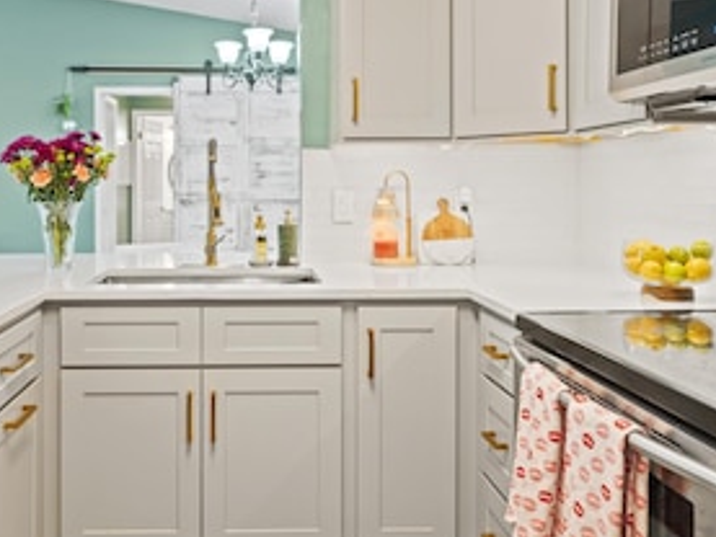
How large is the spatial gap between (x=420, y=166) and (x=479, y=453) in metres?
1.03

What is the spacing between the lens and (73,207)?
112 inches

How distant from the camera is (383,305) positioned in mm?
2494

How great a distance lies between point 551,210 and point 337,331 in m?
1.01

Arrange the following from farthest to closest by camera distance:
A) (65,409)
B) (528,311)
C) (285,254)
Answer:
(285,254), (65,409), (528,311)

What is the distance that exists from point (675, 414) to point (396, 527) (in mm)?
1465

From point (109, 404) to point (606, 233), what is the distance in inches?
65.6

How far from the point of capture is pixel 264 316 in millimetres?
2467

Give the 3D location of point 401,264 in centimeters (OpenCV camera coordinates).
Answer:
(14, -2, 297)

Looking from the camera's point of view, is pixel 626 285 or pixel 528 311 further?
pixel 626 285

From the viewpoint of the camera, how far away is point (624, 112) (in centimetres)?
217

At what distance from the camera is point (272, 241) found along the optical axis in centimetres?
446

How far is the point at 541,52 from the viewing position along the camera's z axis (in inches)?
99.1

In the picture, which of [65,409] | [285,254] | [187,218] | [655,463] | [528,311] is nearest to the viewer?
[655,463]

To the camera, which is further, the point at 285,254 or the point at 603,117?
the point at 285,254

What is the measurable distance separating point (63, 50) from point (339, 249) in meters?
4.76

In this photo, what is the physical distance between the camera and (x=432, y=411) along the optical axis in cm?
255

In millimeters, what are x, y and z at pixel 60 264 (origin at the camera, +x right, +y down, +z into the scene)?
(-1011, -14, 2794)

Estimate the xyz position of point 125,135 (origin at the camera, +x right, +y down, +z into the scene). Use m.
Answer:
(-2.00, -1.14, 7.01)

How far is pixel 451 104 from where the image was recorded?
271 centimetres

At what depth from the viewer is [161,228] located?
22.5 ft

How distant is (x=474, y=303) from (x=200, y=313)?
78 cm

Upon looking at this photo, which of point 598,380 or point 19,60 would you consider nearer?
point 598,380
